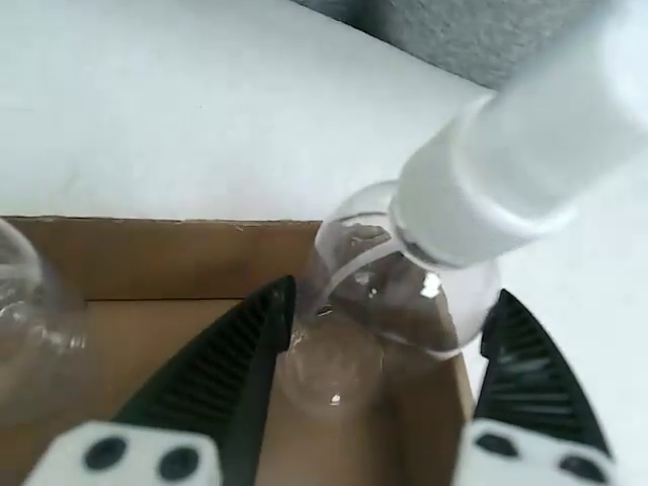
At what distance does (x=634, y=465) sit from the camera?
0.182 metres

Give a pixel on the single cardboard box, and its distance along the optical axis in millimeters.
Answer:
(153, 253), 162 millimeters

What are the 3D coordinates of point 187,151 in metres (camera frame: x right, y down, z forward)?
(-0.070, -0.045, 0.221)

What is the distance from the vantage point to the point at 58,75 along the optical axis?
0.752 ft

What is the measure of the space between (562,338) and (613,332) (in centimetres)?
2.8

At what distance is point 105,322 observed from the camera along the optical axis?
0.176 meters

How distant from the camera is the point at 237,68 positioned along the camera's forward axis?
0.259m

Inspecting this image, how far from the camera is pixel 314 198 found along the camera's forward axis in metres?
0.222

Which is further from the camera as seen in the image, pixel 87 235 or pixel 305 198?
pixel 305 198

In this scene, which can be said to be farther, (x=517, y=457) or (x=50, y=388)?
(x=50, y=388)

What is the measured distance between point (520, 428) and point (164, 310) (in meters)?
0.144

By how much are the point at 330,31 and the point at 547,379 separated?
262mm

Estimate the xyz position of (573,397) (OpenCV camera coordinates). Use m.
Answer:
(0.047, 0.030, 0.089)

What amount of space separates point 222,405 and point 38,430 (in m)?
0.103

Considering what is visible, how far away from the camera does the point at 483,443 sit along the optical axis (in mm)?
76

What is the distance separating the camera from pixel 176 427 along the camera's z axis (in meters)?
0.083

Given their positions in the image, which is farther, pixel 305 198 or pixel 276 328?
pixel 305 198

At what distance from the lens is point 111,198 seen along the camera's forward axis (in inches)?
7.84
